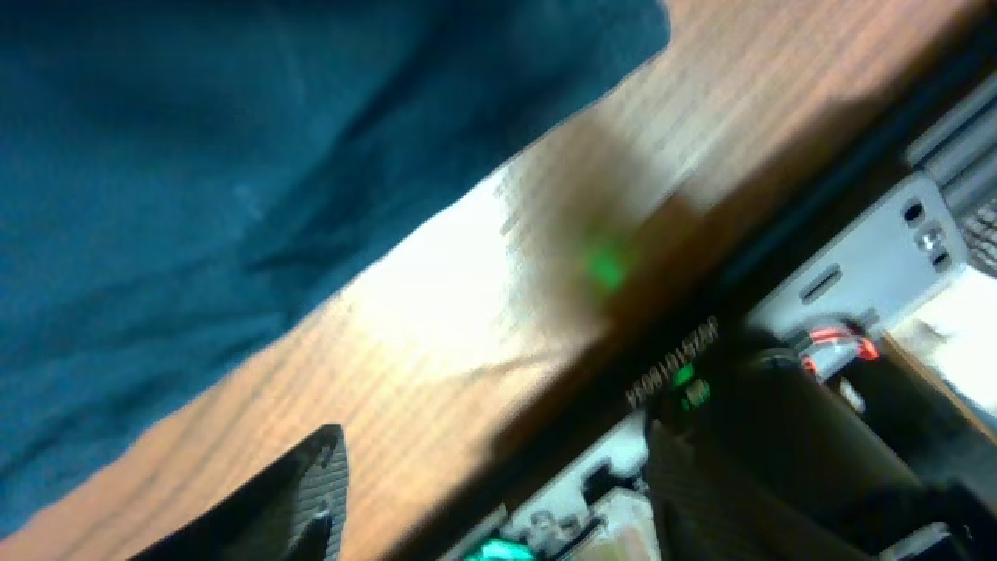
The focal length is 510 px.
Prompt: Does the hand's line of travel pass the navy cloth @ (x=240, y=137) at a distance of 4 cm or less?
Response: No.

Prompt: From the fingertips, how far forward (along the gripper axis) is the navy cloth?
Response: Still 5.2 cm.

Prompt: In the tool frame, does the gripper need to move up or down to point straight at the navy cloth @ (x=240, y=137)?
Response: It's up in the gripper's frame.

